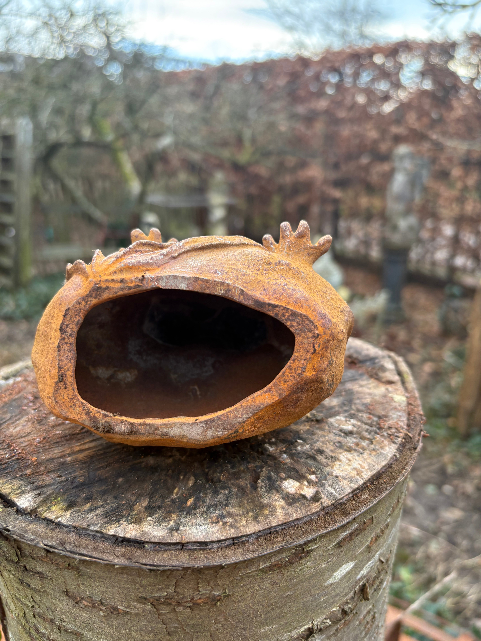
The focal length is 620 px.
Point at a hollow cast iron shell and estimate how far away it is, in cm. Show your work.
Position in the image: (217, 277)
Edges: (34, 349), (350, 313)
Apparent size = √((350 − 34)² + (349 − 313)²) = 318 px
True size ≈ 13.6 cm
Distance = focal length × true size / apparent size = 620 × 13.6 / 318 = 26.5 cm
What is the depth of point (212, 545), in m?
0.245
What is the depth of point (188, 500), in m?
0.265
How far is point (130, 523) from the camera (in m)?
0.252
